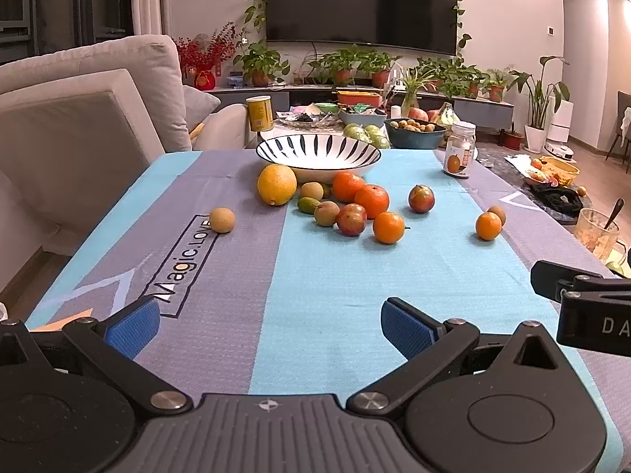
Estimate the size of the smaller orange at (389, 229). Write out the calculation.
Physical size ≈ 3.1 cm
Opposite edges: (389, 211), (389, 243)
Size in the image = 243 - 211 = 32 px
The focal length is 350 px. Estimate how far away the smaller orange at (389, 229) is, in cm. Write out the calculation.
Depth = focal length * physical size / size in the image = 350 * 3.1 / 32 = 33.9 cm
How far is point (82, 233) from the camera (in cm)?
101.6
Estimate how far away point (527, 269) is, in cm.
27.1
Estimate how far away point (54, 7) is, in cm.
127.9
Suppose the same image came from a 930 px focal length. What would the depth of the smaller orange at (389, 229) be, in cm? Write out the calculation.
Depth = focal length * physical size / size in the image = 930 * 3.1 / 32 = 90.1 cm
